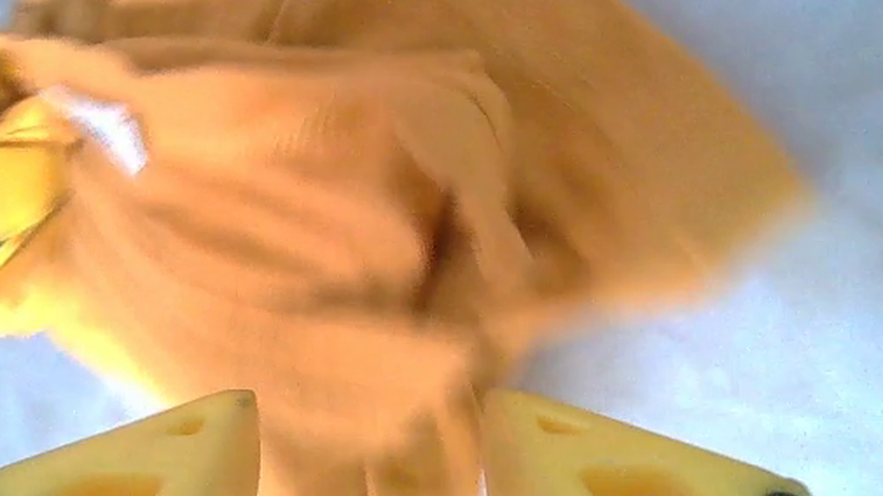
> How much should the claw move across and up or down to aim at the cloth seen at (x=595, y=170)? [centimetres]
4.3 cm right and 1.4 cm up should do it.
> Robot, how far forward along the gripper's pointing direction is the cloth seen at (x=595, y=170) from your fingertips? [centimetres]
About 5.0 cm along the axis.
